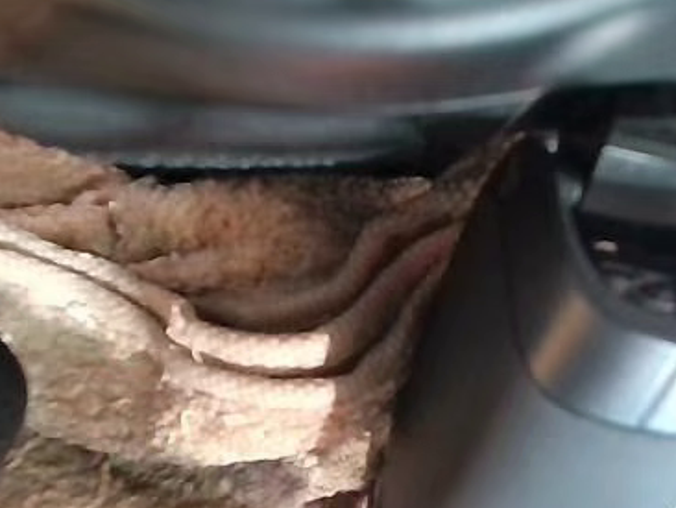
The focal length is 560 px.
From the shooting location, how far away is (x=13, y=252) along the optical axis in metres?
0.09

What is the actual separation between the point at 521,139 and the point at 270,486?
65 millimetres

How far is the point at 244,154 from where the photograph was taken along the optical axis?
0.07 meters

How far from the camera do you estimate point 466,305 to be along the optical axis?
0.07m

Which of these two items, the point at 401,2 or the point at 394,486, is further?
the point at 394,486

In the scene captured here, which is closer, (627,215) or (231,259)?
(627,215)

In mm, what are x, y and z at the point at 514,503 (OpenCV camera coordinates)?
(21, 29, 62)

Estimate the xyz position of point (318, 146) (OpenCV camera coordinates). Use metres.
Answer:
(-0.002, -0.012, 0.066)

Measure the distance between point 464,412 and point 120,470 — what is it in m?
0.06

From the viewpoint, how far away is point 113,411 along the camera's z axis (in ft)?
0.27

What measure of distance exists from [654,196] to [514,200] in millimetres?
13

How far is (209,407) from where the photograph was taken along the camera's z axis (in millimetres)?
78

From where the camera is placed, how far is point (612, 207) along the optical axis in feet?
0.19

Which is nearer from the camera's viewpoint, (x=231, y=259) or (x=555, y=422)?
(x=555, y=422)

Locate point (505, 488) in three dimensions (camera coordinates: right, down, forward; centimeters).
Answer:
(1.9, 2.7, 6.1)

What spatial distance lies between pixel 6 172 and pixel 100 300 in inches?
1.34

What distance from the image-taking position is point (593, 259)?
0.05 m

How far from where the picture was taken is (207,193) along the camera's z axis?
0.285 feet

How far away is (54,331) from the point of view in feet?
0.27

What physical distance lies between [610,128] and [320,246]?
4.3 centimetres
